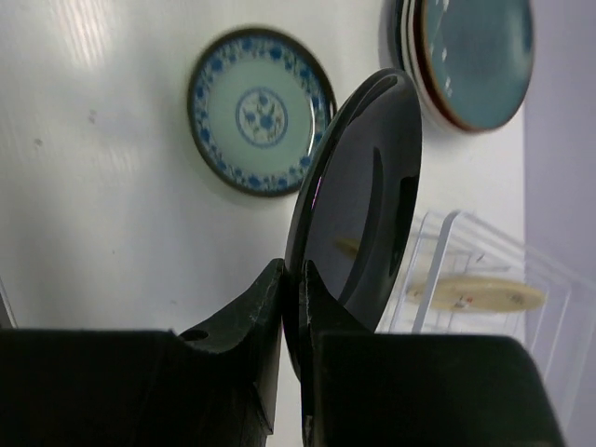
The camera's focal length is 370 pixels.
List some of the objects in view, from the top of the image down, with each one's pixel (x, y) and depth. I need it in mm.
beige plate: [410, 57]; 383 mm
blue floral plate: [261, 105]; 337 mm
beige plate: [458, 293]; 395 mm
white wire dish rack: [558, 334]; 626 mm

